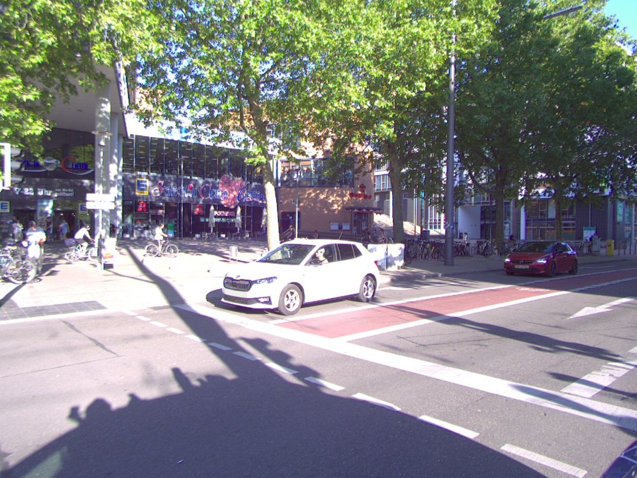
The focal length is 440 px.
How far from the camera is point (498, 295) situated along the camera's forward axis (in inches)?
451

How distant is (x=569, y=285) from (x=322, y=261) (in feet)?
28.9

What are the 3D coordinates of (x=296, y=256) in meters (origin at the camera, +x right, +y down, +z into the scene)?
(-0.57, 0.41, 10.90)

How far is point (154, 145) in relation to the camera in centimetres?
4725

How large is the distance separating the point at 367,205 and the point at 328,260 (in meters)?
42.0

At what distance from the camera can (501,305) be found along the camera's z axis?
32.4 ft

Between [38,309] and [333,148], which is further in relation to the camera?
[333,148]

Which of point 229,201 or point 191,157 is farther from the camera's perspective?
point 229,201

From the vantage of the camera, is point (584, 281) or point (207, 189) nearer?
point (584, 281)

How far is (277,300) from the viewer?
8411 mm

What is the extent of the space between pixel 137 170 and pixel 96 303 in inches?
1372

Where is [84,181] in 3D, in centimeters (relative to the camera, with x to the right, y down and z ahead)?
(-1819, -427, 3277)

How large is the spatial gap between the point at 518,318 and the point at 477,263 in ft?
46.0

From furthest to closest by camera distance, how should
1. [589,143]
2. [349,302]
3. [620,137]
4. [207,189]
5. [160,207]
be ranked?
[207,189] → [160,207] → [589,143] → [620,137] → [349,302]

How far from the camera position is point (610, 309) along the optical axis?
953 cm

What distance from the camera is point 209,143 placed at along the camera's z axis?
22407 mm

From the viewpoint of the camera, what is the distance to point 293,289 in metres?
8.78

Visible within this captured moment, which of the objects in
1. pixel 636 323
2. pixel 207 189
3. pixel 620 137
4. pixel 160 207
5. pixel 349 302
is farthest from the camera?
pixel 207 189

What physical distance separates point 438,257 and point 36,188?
94.9 feet

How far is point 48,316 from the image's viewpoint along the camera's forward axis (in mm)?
7962

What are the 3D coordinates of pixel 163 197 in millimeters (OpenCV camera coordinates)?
(-15263, -3887, 42275)

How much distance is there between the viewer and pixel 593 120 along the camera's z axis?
32658 mm

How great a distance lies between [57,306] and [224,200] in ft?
128
